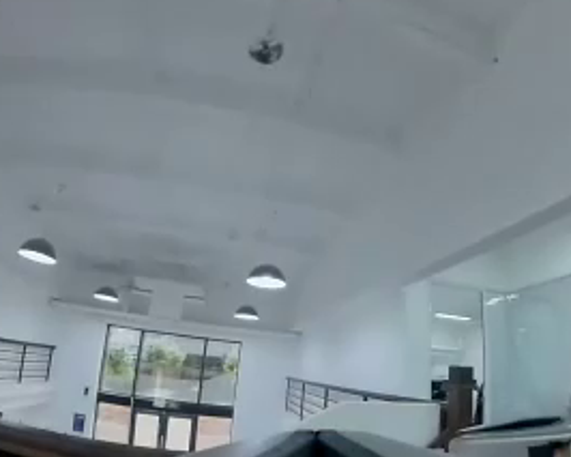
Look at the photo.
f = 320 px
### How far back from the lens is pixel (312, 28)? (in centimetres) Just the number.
245.6

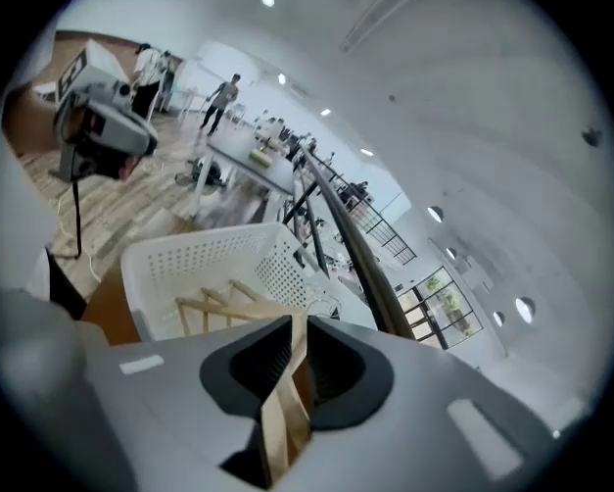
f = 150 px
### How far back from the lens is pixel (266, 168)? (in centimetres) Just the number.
127.6

